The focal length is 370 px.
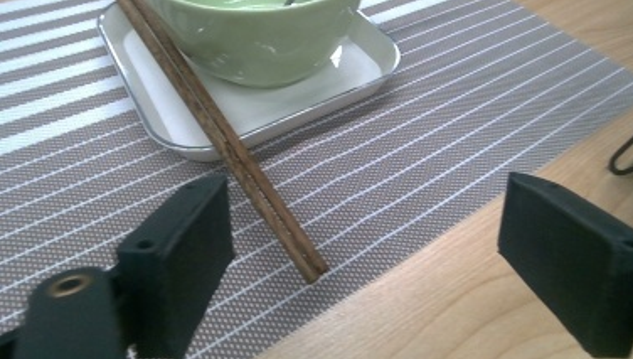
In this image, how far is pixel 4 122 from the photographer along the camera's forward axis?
20.2cm

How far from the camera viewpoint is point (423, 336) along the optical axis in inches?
5.74

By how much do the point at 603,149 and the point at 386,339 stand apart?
0.566 ft

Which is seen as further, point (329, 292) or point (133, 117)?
point (133, 117)

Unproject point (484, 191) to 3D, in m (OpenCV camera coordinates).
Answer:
(0.087, 0.006, 0.186)

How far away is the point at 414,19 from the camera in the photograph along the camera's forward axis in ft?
0.892

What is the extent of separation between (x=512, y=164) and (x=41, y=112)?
0.263m

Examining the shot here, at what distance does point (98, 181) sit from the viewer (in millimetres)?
182

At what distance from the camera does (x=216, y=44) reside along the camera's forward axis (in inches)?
6.87

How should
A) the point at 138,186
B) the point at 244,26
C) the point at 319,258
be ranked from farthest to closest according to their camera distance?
the point at 138,186, the point at 244,26, the point at 319,258

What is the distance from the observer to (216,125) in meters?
0.176

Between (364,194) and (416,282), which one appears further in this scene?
(364,194)

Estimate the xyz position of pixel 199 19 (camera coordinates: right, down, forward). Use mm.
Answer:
(-51, -70, 160)

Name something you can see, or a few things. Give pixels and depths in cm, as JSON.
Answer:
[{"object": "tray", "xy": [367, 58], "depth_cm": 23.9}, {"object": "chopsticks", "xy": [226, 135], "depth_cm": 17.0}]

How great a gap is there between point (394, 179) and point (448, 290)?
0.060m

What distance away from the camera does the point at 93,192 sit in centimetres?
17.8

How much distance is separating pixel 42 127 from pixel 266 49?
0.428 ft

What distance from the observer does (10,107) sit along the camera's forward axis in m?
0.208
